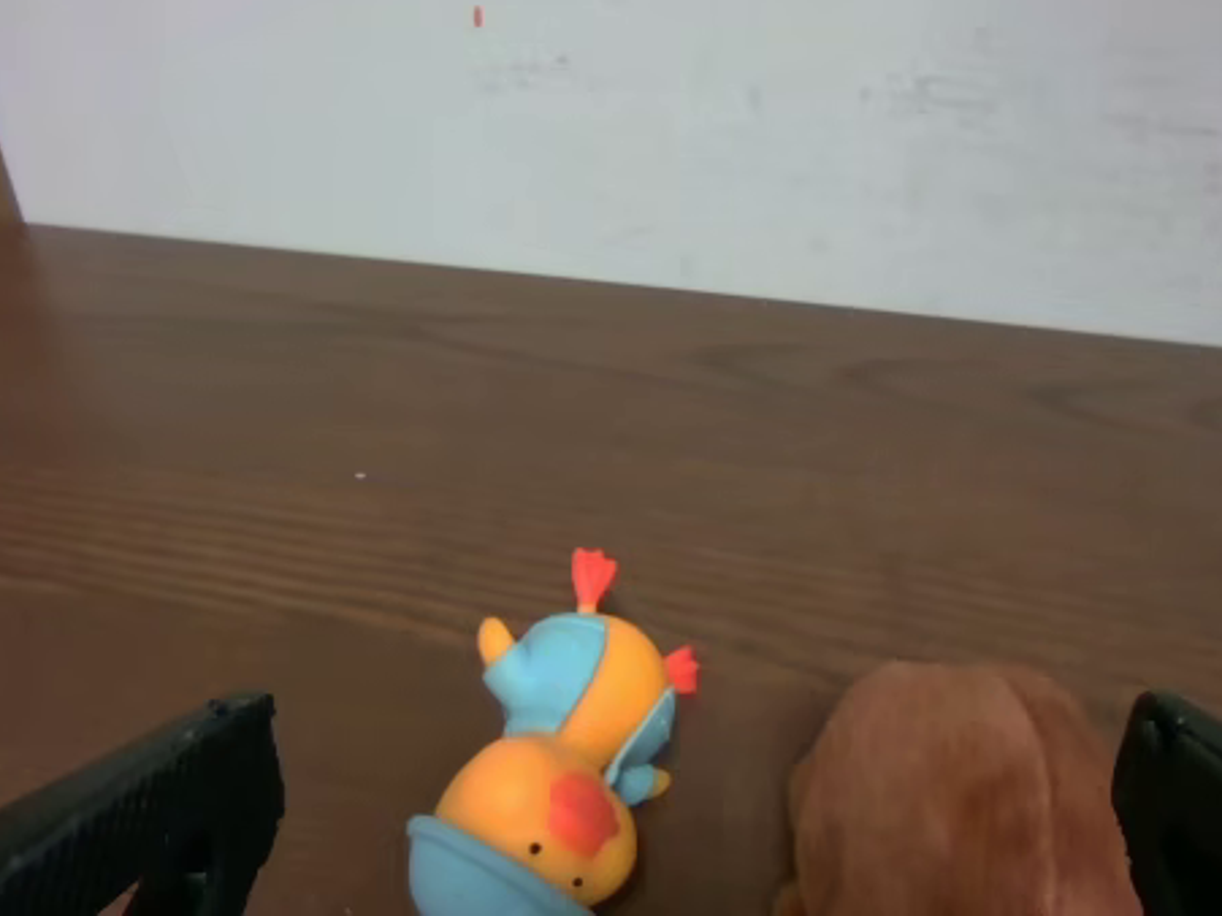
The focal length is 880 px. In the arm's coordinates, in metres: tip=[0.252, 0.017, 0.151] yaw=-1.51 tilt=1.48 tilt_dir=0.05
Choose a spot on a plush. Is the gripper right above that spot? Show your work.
Plush: pixel (965, 795)
Where the gripper would land: below the picture
Gap right in the picture ≈ 0.066 m
Gap up in the picture ≈ 0.055 m
Picture right, in the arm's axes = (cos(yaw), sin(yaw)) = (cos(-1.51), sin(-1.51)) = (0.061, -0.998)
Picture up, in the arm's axes = (-sin(yaw), cos(yaw)) = (0.998, 0.061)
Move = gap right × picture right + gap up × picture up = 0.066 × (0.061, -0.998) + 0.055 × (0.998, 0.061) = (0.059, -0.063) m
Goal = tip + move = (0.252, 0.017) + (0.059, -0.063) = (0.311, -0.046) m
Length of the move = √(0.059² + (-0.063)²) = 0.086 m
Lined up (within 0.02 m)? 0.086 ≥ 0.02, so no
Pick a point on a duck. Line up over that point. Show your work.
Duck: pixel (559, 762)
Where the gripper would land: below the picture
Gap right in the picture ≈ -0.023 m
Gap up in the picture ≈ 0.086 m
Picture right, in the arm's axes = (cos(yaw), sin(yaw)) = (cos(-1.51), sin(-1.51)) = (0.061, -0.998)
Picture up, in the arm's axes = (-sin(yaw), cos(yaw)) = (0.998, 0.061)
Move = gap right × picture right + gap up × picture up = -0.023 × (0.061, -0.998) + 0.086 × (0.998, 0.061) = (0.084, 0.028) m
Goal = tip + move = (0.252, 0.017) + (0.084, 0.028) = (0.336, 0.045) m
Length of the move = √(0.084² + 0.028²) = 0.089 m
Lined up before the move (within 0.02 m)? 0.089 ≥ 0.02, so no
